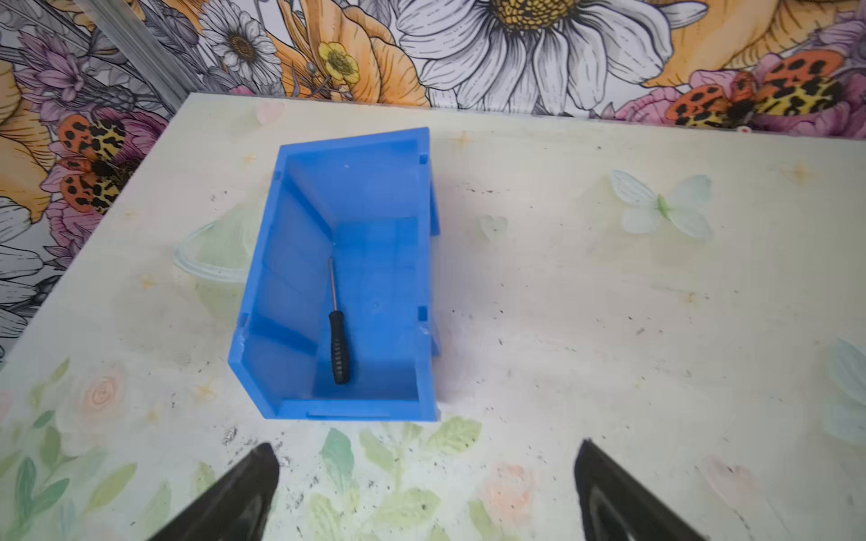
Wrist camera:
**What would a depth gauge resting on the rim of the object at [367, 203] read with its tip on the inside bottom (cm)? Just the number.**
11

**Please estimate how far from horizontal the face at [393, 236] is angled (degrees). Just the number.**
0

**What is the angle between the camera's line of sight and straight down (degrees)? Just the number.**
26

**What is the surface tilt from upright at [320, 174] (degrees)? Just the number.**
4

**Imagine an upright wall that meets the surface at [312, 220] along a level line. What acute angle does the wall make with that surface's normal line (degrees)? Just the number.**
88

